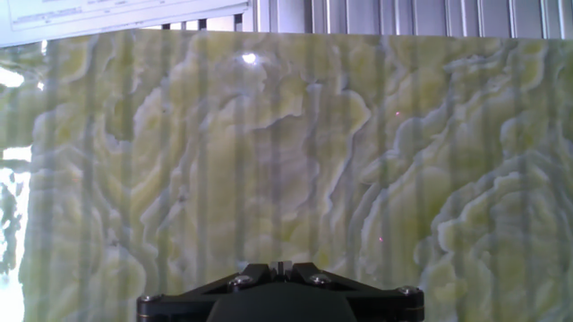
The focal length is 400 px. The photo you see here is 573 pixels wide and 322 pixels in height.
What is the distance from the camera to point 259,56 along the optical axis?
17.83 inches

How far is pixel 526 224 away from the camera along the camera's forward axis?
17.92 inches

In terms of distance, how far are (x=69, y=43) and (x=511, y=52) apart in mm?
499

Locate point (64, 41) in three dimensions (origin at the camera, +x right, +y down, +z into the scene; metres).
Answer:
(-0.243, -0.126, 0.441)

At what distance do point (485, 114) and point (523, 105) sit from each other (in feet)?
0.154

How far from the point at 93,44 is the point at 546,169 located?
0.525m

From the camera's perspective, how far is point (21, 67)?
435 millimetres

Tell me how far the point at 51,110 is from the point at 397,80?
0.380 meters

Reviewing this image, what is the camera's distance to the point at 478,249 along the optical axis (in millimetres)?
449

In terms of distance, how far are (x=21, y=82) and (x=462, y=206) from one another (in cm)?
49.9

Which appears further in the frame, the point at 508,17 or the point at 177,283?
the point at 508,17

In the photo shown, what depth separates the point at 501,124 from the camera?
464 mm

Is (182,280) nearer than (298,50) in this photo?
Yes

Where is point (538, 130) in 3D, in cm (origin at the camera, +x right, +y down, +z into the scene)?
(28.6, -3.1, 46.7)

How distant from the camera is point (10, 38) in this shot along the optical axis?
0.437 m

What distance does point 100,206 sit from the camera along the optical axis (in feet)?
1.402

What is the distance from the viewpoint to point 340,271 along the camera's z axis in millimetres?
437

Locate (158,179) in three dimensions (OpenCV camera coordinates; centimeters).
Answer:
(-14.1, 2.4, 43.4)

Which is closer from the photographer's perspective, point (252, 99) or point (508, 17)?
point (252, 99)

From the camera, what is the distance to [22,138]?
428mm

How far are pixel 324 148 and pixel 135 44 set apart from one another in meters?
0.237
